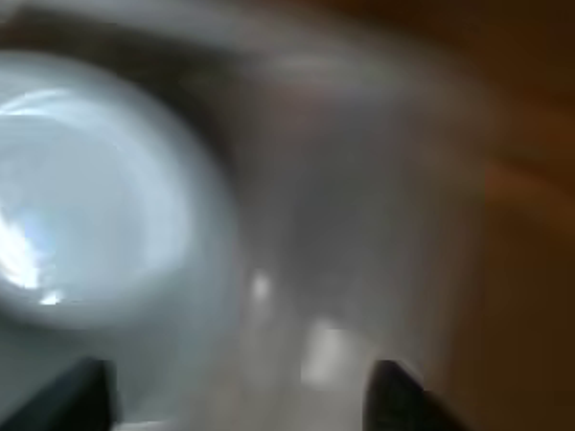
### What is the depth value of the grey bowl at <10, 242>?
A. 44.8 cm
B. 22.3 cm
B. 22.3 cm

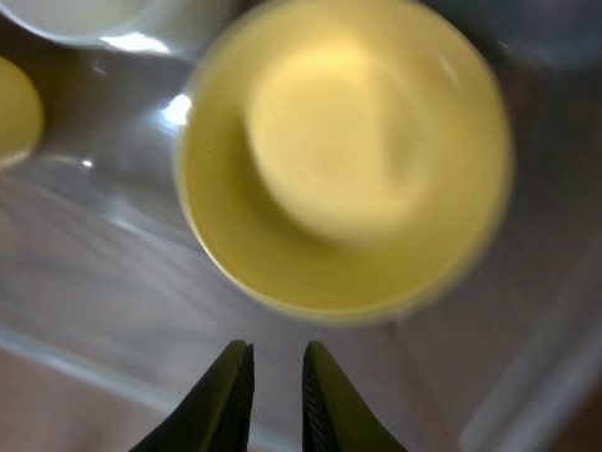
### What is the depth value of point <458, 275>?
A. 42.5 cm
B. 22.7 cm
B. 22.7 cm

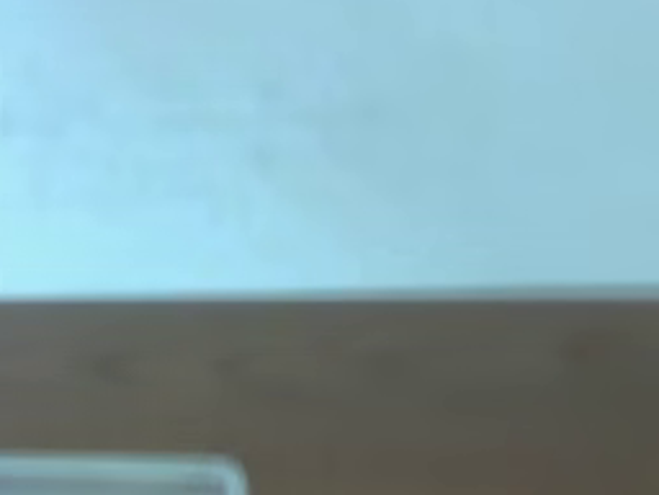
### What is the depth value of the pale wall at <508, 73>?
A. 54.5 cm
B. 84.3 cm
A. 54.5 cm

